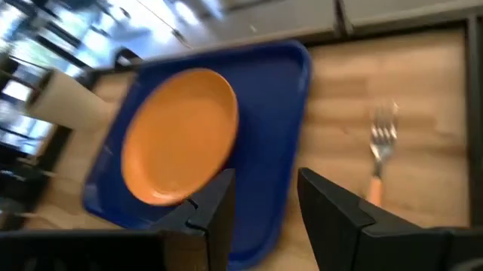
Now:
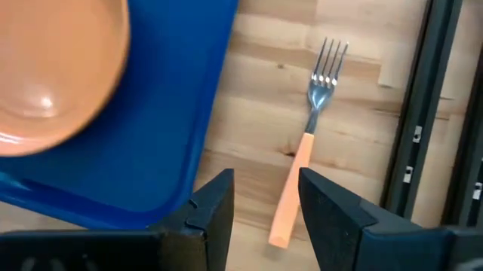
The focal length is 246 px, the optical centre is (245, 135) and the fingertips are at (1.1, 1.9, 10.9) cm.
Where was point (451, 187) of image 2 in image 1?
out of view
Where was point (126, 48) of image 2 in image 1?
[235, 128]
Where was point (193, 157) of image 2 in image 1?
[279, 203]
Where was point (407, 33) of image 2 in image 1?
[455, 90]
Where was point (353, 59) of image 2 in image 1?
[408, 117]
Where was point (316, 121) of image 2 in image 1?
[381, 168]
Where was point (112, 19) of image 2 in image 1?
[226, 113]
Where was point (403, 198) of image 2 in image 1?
out of view
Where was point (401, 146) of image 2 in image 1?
[475, 181]
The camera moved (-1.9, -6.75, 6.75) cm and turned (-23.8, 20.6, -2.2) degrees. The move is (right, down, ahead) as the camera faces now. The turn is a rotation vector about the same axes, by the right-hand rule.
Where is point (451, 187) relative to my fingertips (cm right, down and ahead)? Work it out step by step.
Same point in image 1: out of view, so can't triangulate
Depth by eye: about 21.4 cm
Right of the camera: about 18.2 cm
Down from the camera: about 4.6 cm
Offset = (right, down, depth) - fingertips = (18.2, 4.6, 21.4) - (1.1, 1.9, 10.9) = (17.1, 2.7, 10.5) cm
Would closing now pinch that exact spot? no
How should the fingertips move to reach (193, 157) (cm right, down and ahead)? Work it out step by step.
Same point in image 1: (279, 203)
Lens distortion: small
Without the rotation = (279, 203) rotated by (23.8, -20.6, 2.2) degrees = (188, 98)
Parallax in y = 98 - 157 = -59 px
Pixels from centre = 98 - 135 = -37 px
Depth = (focal length * move down - pixels from centre * move ahead) / parallax = (246 * (-6.75) - (-37) * 6.75) / (-59) = (-1660.5 - (-249.75)) / (-59) = -1410.75 / (-59) = 23.9 cm
Right of the camera = (x - centre x) * depth / focal length = (193 - 245) * 23.9 / 246 = -5.1 cm
Down from the camera = (y - centre y) * depth / focal length = (157 - 135) * 23.9 / 246 = 2.1 cm
Offset = (right, down, depth) - fingertips = (-5.1, 2.1, 23.9) - (1.1, 1.9, 10.9) = (-6.2, 0.2, 13.0) cm
Would closing now pinch that exact spot? no
